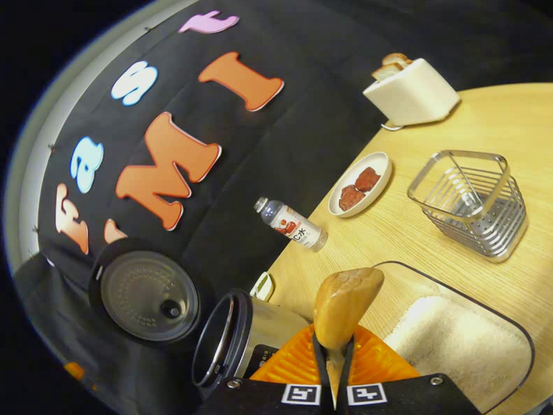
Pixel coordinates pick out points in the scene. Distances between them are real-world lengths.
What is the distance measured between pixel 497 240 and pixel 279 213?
419 millimetres

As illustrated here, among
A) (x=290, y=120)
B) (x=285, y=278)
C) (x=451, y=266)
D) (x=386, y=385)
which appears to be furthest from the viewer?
(x=290, y=120)

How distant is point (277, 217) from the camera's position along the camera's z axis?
0.500 m

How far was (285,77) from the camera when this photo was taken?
0.654m

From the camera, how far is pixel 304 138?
719mm

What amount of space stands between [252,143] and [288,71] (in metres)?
0.319

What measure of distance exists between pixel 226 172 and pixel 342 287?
696mm

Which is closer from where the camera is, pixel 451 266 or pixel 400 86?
pixel 451 266

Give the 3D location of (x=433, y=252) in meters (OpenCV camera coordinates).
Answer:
(0.203, 0.065, 0.234)

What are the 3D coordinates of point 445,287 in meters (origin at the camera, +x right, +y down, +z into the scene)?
(0.181, 0.099, 0.176)

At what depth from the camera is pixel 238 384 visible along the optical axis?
0.059m

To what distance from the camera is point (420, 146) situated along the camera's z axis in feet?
1.378

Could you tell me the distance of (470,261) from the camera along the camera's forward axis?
0.170 meters

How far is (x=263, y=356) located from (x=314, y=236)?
36.7 centimetres

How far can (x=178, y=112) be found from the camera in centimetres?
66.5

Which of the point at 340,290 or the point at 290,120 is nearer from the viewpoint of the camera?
the point at 340,290

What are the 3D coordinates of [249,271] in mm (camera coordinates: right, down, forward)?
(-112, 280, 839)

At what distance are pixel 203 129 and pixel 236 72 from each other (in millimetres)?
254

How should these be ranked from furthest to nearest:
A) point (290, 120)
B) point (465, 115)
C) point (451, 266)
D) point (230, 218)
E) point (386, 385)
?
point (230, 218), point (290, 120), point (465, 115), point (451, 266), point (386, 385)

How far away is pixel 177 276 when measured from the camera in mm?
382

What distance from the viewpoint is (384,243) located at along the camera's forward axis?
0.340 m

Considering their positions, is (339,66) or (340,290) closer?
(340,290)

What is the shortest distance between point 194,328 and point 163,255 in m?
0.170
